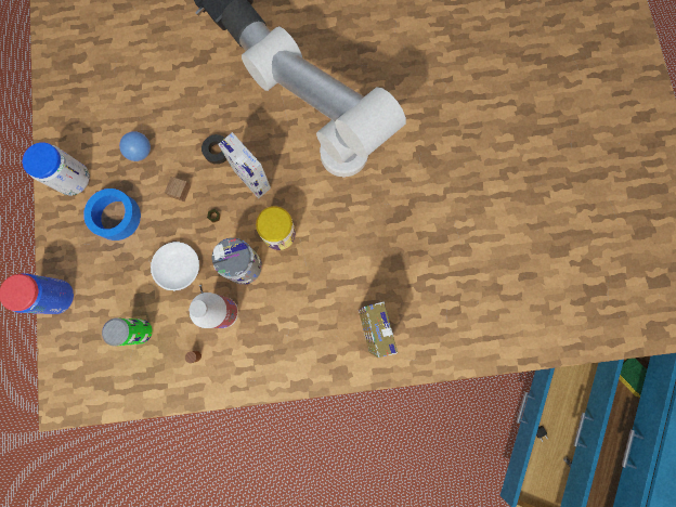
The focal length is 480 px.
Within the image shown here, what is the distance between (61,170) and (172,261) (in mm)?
297

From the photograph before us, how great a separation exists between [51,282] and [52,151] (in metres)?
0.271

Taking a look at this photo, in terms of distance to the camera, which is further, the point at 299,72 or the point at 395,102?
the point at 299,72

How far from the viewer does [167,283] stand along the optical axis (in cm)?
103.7

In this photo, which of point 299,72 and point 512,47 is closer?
point 299,72

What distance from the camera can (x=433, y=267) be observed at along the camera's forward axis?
1.066 meters

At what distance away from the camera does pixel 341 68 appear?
3.720ft

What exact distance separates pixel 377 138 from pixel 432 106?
38.2 cm

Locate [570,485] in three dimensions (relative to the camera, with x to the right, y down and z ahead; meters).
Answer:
(0.686, 0.688, 1.503)

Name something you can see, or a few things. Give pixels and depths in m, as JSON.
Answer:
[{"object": "can", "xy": [126, 332], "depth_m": 0.898}, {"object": "jar", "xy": [236, 261], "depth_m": 0.905}]

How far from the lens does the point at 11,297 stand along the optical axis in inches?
35.07

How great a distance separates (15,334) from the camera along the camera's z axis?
1.910m

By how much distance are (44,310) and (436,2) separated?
3.697 ft

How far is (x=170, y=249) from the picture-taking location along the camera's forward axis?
1.048m

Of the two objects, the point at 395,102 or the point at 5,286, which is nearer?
the point at 395,102

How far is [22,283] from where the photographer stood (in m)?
0.895

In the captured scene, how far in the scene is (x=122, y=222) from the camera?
3.337ft

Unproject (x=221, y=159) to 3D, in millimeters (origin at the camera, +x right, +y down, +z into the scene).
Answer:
(-265, -214, 1074)
